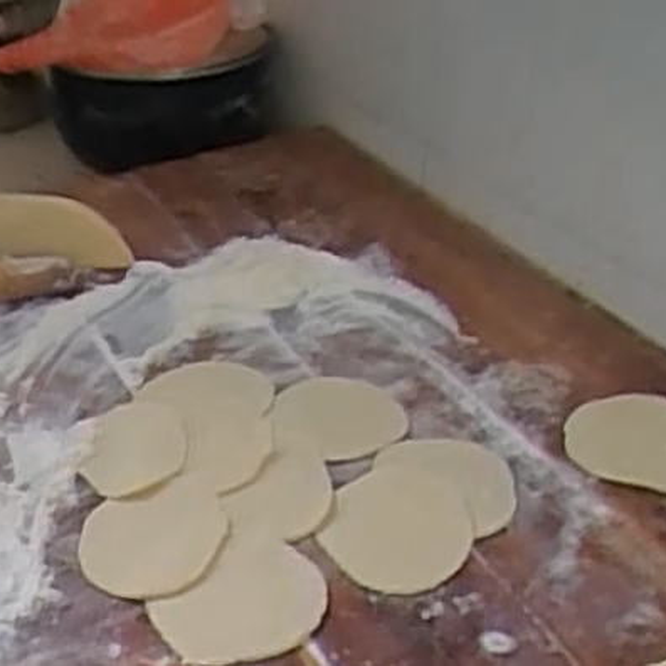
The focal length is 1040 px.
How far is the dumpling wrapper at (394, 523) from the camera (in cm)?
50.5
